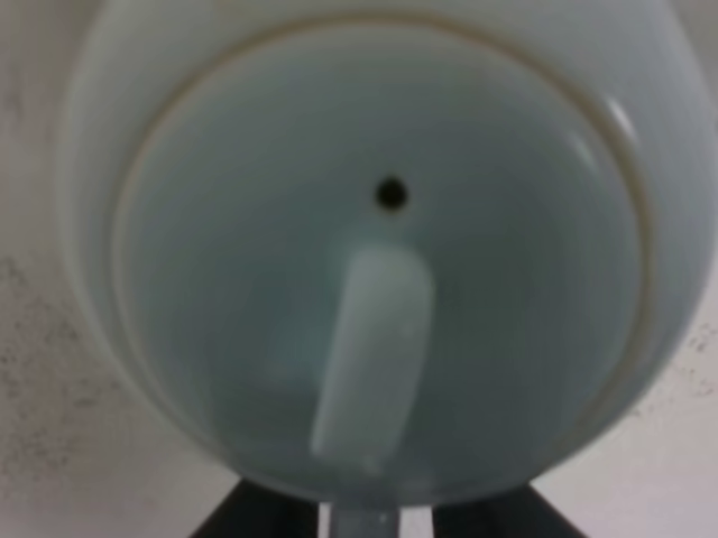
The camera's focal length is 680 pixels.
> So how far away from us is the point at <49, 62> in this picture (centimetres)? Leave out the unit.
12.6
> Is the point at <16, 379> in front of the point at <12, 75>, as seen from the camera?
Nope.
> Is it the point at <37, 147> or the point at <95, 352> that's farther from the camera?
point at <95, 352>
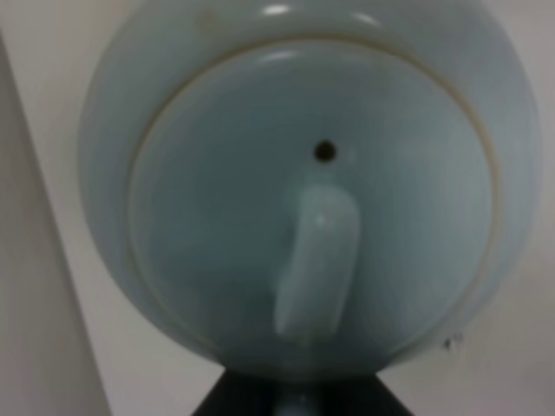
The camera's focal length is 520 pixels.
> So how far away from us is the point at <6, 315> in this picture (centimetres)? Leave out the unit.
30.9
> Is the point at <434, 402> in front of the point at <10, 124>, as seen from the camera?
Yep.
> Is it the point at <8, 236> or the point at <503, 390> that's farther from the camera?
point at <8, 236>
